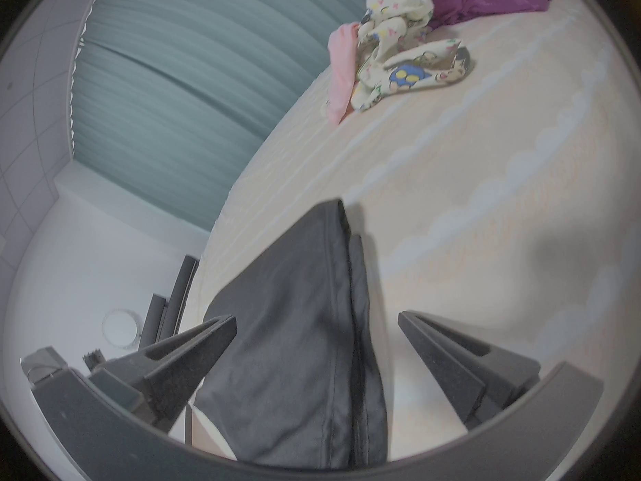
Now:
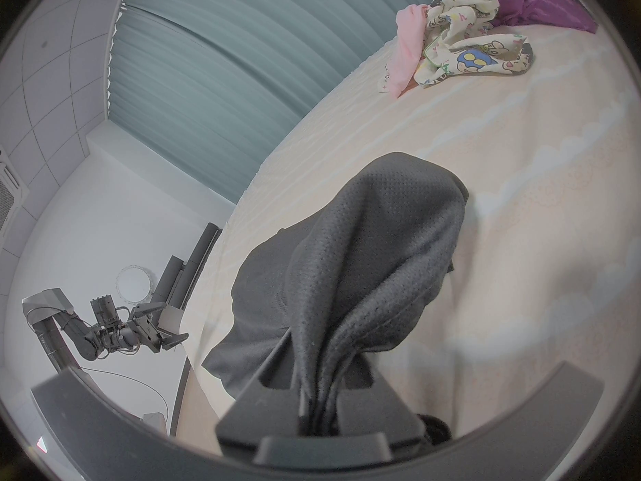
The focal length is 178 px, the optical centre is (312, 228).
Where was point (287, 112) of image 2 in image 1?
[248, 136]
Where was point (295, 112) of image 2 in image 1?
[256, 135]
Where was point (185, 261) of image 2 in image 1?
[167, 299]
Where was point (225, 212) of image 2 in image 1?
[201, 242]
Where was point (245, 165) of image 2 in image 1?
[214, 193]
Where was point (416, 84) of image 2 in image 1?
[353, 109]
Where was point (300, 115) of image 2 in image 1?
[261, 138]
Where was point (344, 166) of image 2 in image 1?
[293, 203]
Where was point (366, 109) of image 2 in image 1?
[312, 137]
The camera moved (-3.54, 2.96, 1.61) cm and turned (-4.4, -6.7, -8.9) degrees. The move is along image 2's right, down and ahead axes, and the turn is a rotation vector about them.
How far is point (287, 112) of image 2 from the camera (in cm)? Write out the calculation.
Same point in image 1: (248, 136)
Lens distortion: too large to triangulate
Depth by eye ≈ 140.5 cm
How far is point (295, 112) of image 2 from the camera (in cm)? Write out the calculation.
Same point in image 1: (256, 135)
Lens distortion: too large to triangulate
Depth by eye ≈ 139.5 cm
